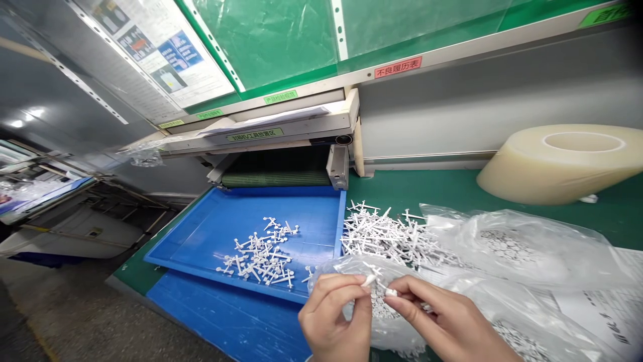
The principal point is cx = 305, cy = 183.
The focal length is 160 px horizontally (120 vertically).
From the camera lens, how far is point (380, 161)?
0.602 m

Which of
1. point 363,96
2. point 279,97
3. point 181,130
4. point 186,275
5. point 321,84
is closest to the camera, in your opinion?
point 321,84

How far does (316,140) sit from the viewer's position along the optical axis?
307 millimetres

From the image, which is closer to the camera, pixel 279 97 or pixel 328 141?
pixel 328 141

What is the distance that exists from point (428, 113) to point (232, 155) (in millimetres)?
650

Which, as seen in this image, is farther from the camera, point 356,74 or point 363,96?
point 363,96

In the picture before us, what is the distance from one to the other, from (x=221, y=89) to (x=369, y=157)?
471mm

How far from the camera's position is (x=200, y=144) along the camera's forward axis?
1.306 ft

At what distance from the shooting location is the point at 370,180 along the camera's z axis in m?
0.562

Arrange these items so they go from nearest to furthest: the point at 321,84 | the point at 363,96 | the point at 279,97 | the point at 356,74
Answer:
1. the point at 356,74
2. the point at 321,84
3. the point at 279,97
4. the point at 363,96

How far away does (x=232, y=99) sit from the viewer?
419 mm

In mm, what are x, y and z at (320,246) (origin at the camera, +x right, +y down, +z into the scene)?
(39, 224, 423)

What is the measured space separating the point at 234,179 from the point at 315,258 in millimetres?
410

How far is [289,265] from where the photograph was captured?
0.398m

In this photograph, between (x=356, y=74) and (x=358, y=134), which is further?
(x=358, y=134)

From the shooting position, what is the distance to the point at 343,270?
249 millimetres

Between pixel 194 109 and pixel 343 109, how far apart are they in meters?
0.486

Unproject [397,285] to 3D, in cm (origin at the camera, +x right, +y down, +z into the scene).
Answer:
(9.9, 14.7, 17.0)

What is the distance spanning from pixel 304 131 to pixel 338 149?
23.0cm

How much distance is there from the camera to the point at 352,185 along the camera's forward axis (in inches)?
22.30

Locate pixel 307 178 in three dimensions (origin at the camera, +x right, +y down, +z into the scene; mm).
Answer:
(4, -18, 460)

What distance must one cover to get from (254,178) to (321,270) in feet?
1.256

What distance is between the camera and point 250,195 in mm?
669
